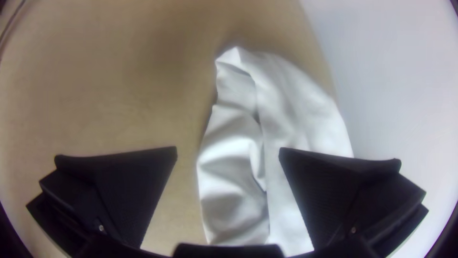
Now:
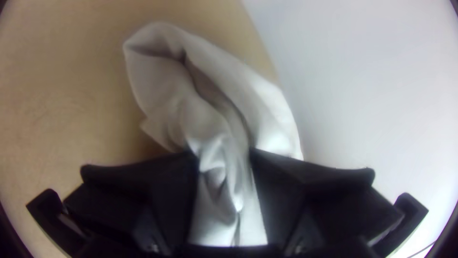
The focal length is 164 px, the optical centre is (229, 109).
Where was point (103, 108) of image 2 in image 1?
[161, 120]
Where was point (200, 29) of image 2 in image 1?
[265, 41]
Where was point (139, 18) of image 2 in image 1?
[203, 25]
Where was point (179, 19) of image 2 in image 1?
[245, 29]
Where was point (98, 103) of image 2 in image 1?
[157, 115]
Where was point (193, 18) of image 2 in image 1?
[259, 29]
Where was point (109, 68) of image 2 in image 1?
[170, 78]
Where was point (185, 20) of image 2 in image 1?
[251, 30]
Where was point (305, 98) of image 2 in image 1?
[357, 122]
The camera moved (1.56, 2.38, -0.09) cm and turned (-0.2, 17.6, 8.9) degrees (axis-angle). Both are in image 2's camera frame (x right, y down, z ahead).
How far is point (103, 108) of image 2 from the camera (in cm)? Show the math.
In image 1: (161, 120)
Lens distortion: too large to triangulate
Depth ≈ 12.0 cm
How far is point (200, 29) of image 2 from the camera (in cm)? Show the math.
In image 1: (265, 41)
Lens distortion: too large to triangulate
Depth ≈ 27.8 cm
